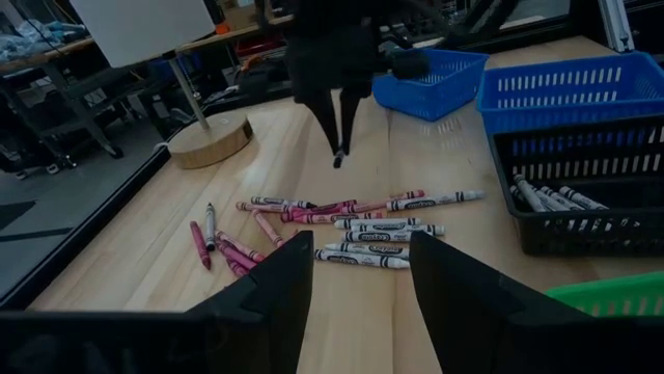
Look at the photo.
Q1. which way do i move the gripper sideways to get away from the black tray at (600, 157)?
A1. Left

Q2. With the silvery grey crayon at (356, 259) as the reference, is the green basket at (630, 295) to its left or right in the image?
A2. Right

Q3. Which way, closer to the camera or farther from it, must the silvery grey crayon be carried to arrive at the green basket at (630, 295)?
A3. Closer

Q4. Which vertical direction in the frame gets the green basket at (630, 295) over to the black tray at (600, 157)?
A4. Up

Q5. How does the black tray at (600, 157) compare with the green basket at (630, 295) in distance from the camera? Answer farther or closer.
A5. Farther

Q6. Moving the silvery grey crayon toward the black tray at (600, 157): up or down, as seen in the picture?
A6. Up

